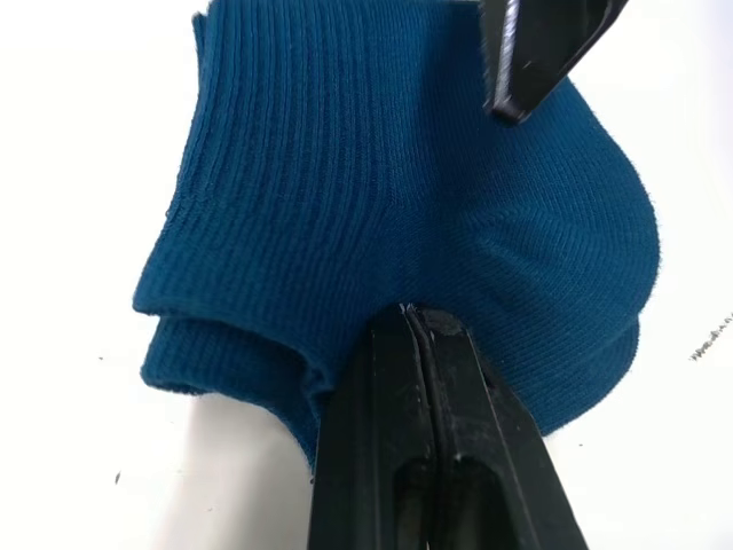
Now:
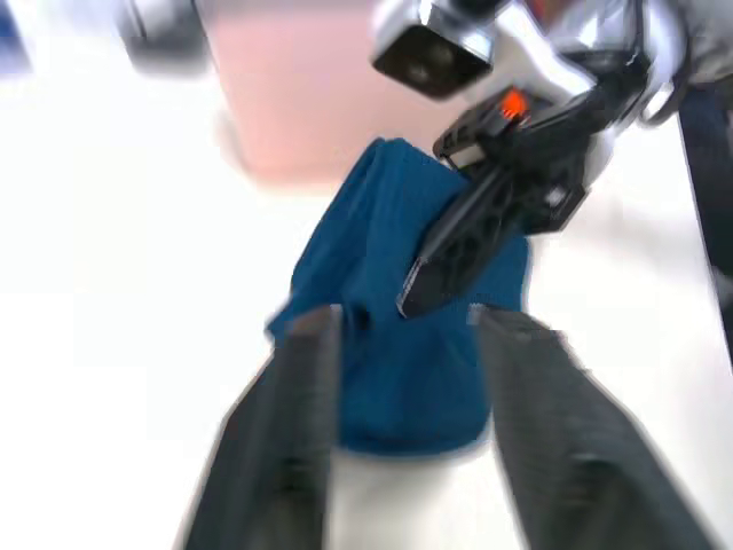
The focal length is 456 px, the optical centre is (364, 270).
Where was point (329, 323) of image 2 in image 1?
on the gripper
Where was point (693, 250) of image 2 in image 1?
out of view
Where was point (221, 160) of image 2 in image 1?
out of view
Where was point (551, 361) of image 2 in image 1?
on the gripper
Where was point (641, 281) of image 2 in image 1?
out of view
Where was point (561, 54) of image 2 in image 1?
out of view
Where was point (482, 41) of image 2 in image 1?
out of view
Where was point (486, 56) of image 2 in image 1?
out of view
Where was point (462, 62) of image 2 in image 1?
out of view
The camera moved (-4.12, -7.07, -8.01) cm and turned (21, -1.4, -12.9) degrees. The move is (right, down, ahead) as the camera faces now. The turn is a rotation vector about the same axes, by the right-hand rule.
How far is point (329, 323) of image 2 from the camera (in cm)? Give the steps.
Match in image 1: it moves with the camera, so can't triangulate
Depth by eye ≈ 8.6 cm
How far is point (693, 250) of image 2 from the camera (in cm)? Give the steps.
Match in image 1: out of view, so can't triangulate
Depth by eye ≈ 33.3 cm
